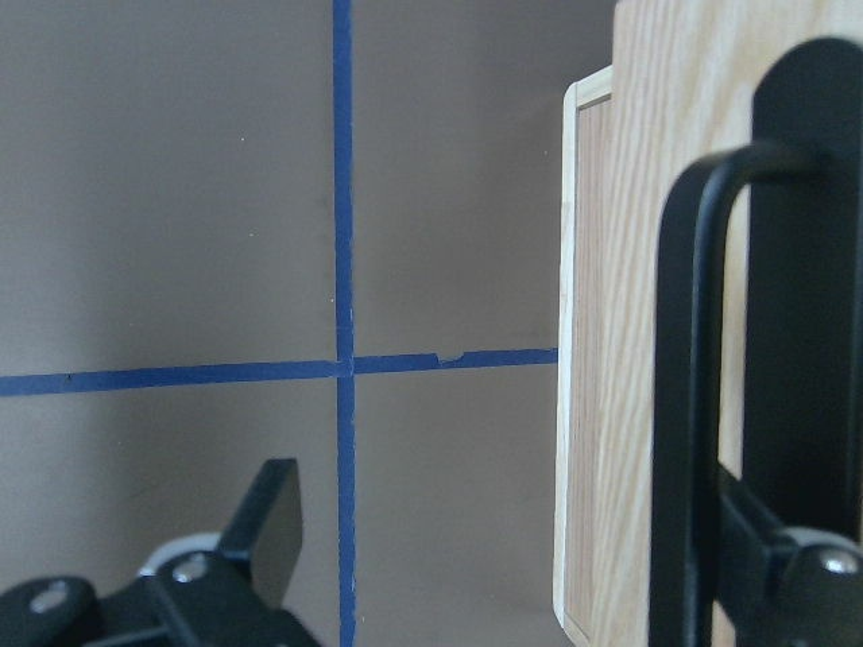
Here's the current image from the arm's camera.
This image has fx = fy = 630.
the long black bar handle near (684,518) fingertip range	4.9 centimeters
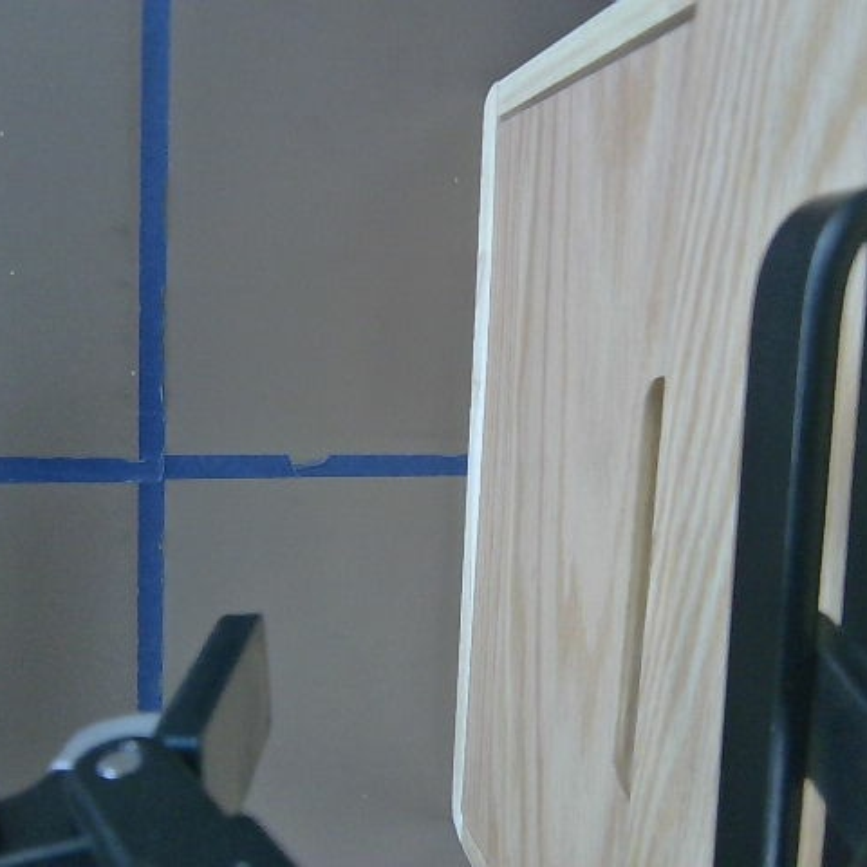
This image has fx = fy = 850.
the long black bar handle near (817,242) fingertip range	8.6 centimeters
